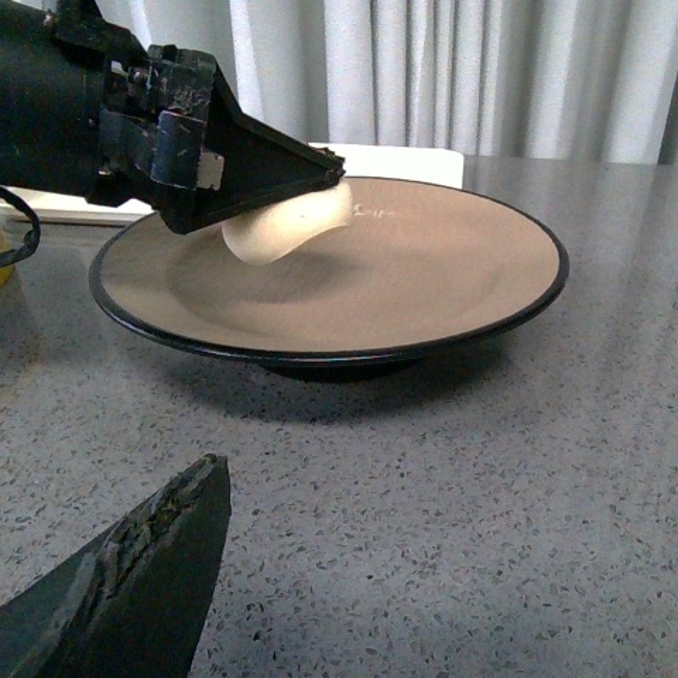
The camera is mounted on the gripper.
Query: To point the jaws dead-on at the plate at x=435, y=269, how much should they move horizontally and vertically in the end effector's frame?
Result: right: 1.1 cm, down: 4.9 cm
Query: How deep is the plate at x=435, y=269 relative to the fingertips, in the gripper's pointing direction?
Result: 21.3 cm
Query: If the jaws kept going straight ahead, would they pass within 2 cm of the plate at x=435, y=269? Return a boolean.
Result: false
